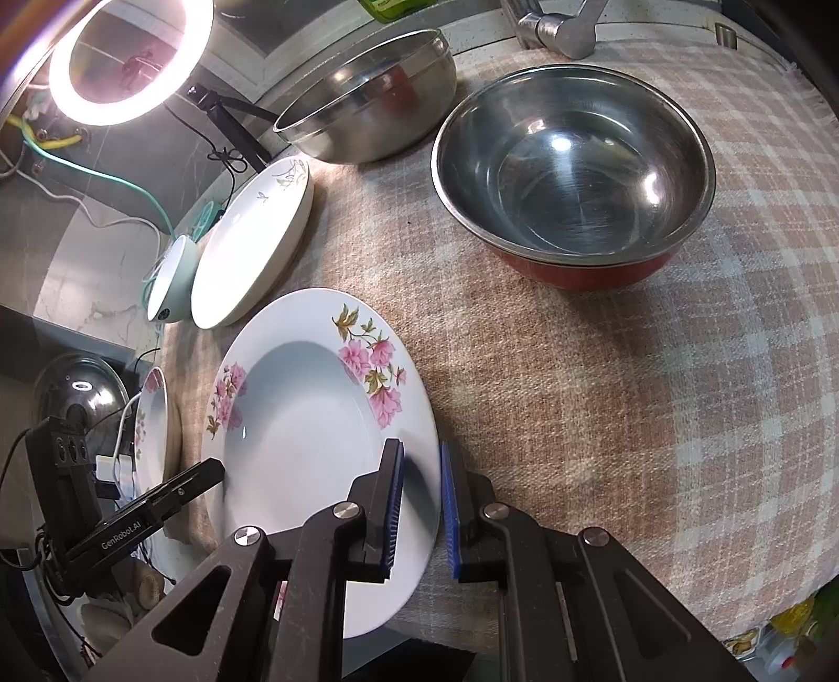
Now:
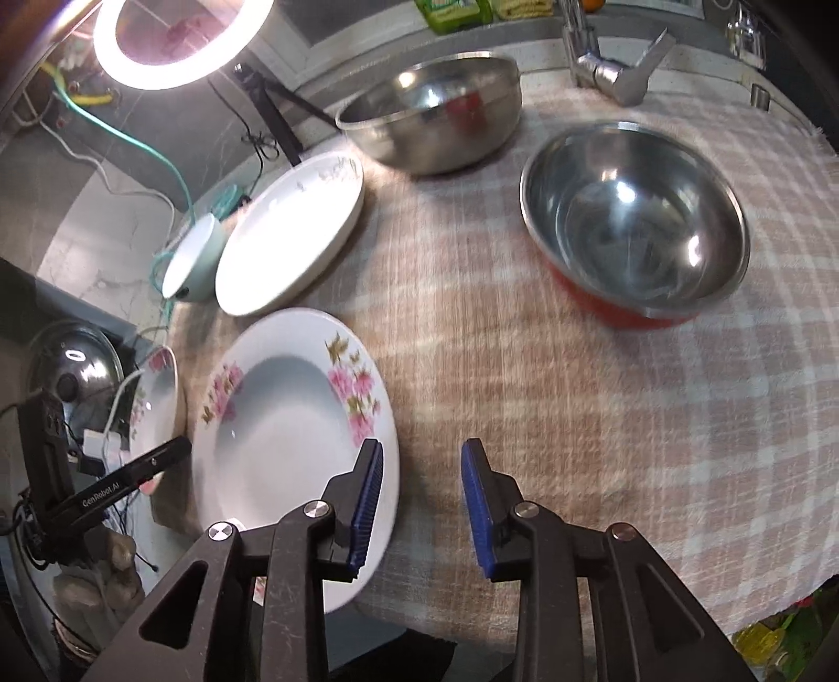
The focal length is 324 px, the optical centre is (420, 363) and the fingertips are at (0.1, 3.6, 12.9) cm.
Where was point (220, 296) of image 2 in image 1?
[194, 313]
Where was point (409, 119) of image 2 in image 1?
[338, 110]
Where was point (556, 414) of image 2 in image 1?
[509, 397]
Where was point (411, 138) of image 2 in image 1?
[346, 128]
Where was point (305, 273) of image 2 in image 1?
[256, 284]
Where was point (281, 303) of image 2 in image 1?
[241, 315]
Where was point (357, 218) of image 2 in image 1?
[307, 219]
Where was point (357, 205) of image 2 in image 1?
[303, 205]
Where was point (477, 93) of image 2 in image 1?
[400, 69]
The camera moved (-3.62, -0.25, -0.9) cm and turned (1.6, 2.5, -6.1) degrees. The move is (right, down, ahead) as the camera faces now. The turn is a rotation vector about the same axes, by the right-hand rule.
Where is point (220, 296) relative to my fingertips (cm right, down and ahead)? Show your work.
In image 1: (194, 313)
Lens distortion: too large to triangulate
Depth by eye ≈ 25.8 cm
Right of the camera ≈ -18.9 cm
Down from the camera ≈ -6.3 cm
Offset = (right, down, depth) − fingertips = (-18.9, -6.3, 25.8) − (0.1, 3.6, 12.9) = (-19.0, -9.9, 12.9) cm
Between the fingers? no
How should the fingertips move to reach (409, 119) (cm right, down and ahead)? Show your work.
In image 1: (338, 110)
Lens distortion: too large to triangulate
Depth by eye ≈ 15.4 cm
Right of the camera ≈ -0.7 cm
Down from the camera ≈ -14.6 cm
Offset = (right, down, depth) − fingertips = (-0.7, -14.6, 15.4) − (0.1, 3.6, 12.9) = (-0.8, -18.2, 2.5) cm
Between the fingers? no
